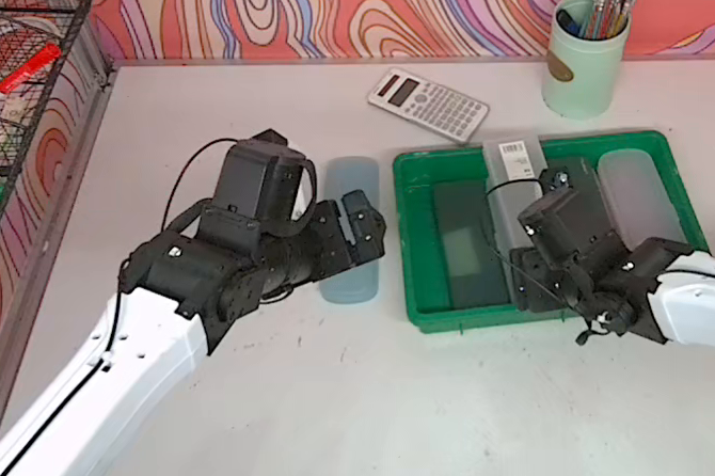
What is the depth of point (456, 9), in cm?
120.3
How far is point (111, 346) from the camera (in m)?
0.494
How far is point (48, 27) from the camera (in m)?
0.889
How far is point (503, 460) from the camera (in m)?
0.852
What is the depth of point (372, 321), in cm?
95.7
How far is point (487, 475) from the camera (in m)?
0.845
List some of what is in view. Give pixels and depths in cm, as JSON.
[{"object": "pale green pen cup", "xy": [582, 77], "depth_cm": 109.3}, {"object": "pens in cup", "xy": [609, 9], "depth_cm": 106.3}, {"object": "white calculator", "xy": [450, 113], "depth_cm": 115.0}]
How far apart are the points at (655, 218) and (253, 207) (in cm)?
59.6
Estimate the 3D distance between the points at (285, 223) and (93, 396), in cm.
20.2
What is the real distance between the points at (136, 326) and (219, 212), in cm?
11.6
